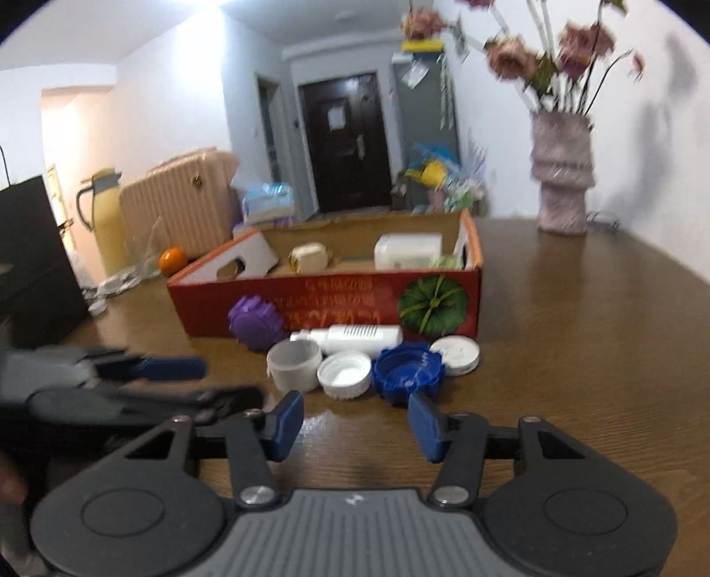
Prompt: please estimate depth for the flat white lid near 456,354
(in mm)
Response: 251 mm.

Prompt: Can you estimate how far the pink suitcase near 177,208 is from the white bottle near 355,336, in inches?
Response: 23.1 in.

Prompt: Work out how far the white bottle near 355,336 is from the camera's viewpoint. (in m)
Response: 0.264 m.

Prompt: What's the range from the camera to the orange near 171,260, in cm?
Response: 60.2 cm.

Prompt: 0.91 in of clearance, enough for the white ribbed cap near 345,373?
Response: No.

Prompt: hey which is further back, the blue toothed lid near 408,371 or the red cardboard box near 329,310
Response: The red cardboard box.

